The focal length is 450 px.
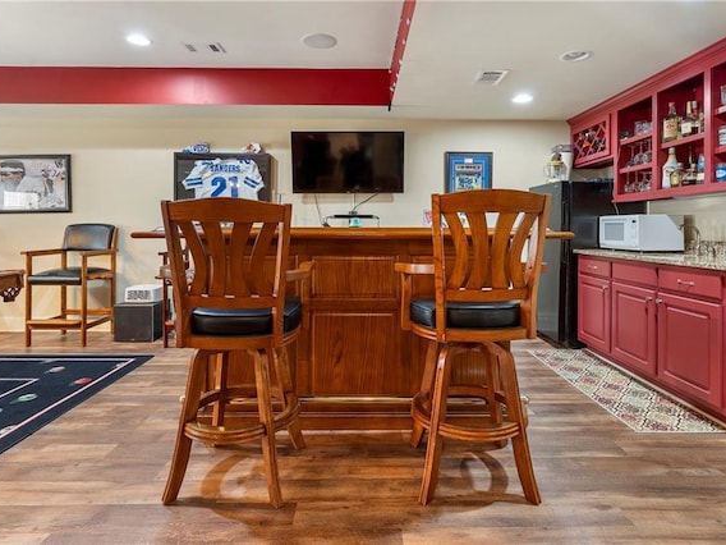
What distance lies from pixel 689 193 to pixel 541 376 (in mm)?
1576

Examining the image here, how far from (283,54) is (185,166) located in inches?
65.0

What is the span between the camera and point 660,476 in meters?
1.80

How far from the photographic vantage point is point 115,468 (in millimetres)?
1891

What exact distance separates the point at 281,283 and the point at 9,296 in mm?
2339

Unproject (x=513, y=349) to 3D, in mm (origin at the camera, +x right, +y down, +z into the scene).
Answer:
(1301, 669, 3862)

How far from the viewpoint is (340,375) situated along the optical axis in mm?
2181

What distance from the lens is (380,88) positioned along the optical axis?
3.98 metres

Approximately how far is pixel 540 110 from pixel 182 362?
3.89 metres

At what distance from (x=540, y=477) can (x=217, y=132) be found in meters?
4.25

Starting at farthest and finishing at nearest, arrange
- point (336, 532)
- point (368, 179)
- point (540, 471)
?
point (368, 179) → point (540, 471) → point (336, 532)

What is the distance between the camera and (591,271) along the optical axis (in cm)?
358

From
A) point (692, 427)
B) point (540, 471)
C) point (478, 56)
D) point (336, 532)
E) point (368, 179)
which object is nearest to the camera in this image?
point (336, 532)

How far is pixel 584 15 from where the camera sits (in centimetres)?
237

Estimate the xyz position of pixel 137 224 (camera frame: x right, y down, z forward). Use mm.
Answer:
(-2355, -500, 4718)

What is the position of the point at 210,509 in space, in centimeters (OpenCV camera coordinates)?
(-54, 84, 161)

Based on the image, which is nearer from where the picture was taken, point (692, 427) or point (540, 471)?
point (540, 471)

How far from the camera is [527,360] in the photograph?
11.7 feet

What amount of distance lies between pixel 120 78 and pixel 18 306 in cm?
265

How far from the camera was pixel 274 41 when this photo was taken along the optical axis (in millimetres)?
3397

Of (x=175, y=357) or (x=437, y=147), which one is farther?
(x=437, y=147)

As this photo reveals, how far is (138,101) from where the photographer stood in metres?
4.01

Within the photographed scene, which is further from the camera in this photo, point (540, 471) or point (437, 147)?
point (437, 147)
